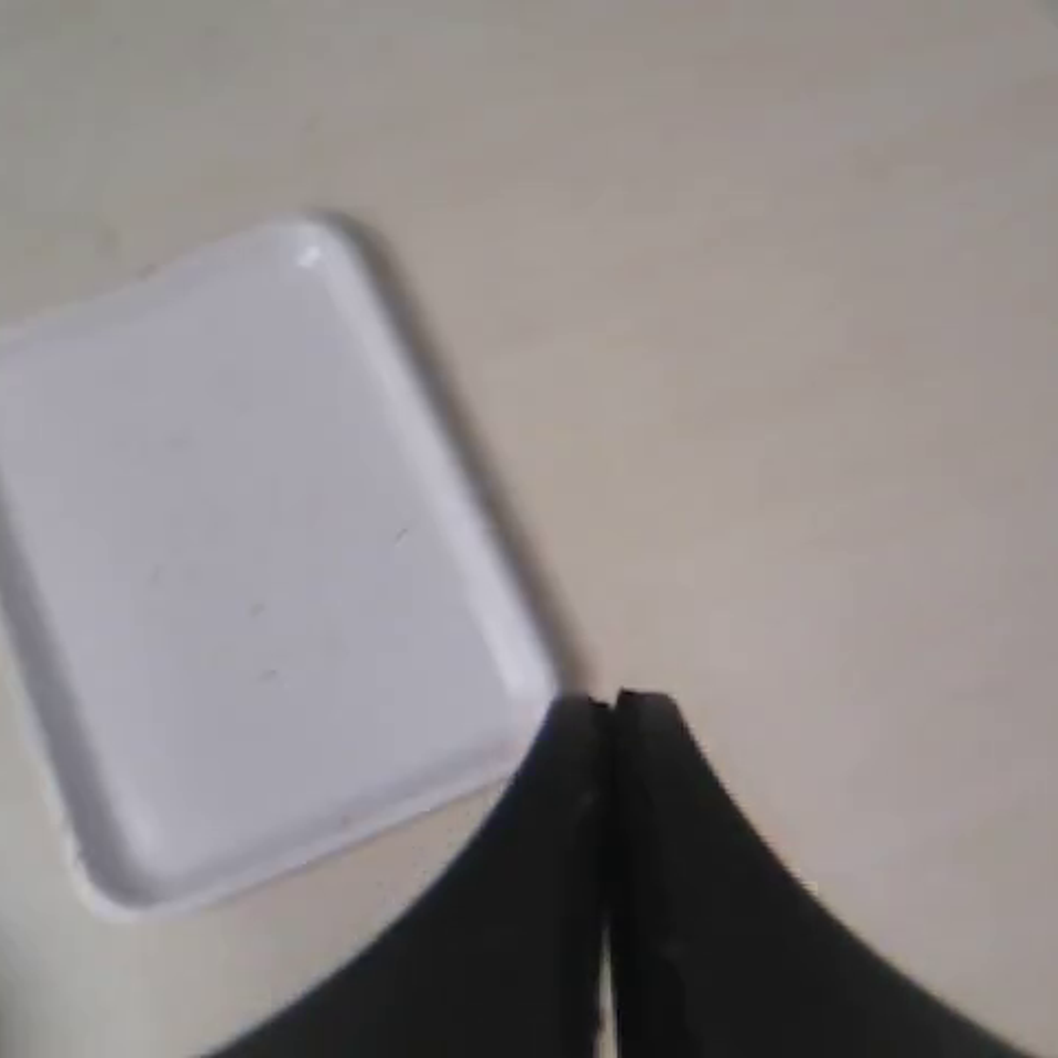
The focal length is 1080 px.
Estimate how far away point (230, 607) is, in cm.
44.0
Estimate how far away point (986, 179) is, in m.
0.487
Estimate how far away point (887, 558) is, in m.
0.439
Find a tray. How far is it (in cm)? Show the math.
Pixel: (274, 644)
Edge pixels: (123, 291), (346, 843)
Span in the image = √((346 − 123)² + (843 − 291)²) = 595 px
Physical span ≈ 25.6 cm
Distance = focal length × physical span ÷ span in the image = 1080 × 25.6 ÷ 595 = 46.5 cm
